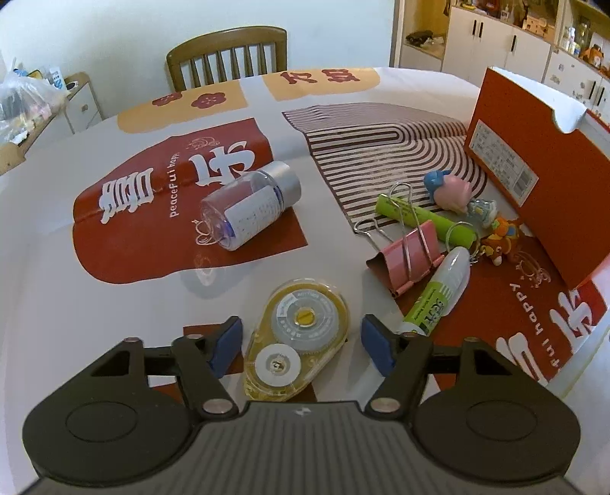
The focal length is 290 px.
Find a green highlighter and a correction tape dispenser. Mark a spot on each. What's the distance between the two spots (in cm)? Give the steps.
Green highlighter: at (462, 236), depth ≈ 18.9 cm
Correction tape dispenser: at (301, 330), depth ≈ 15.2 cm
Gap in the image plane ≈ 13.2 cm
Depth gap = 18.9 - 15.2 = 3.7 cm
Distance = sqrt(gap in the image plane^2 + depth gap^2) = sqrt(13.2^2 + 3.7^2) = 13.7 cm
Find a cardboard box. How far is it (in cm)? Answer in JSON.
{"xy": [522, 143], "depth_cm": 19.3}
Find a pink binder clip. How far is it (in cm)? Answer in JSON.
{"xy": [410, 258], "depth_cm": 17.3}
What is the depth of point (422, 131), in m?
0.29
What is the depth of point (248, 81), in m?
0.41
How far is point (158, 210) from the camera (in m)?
0.23
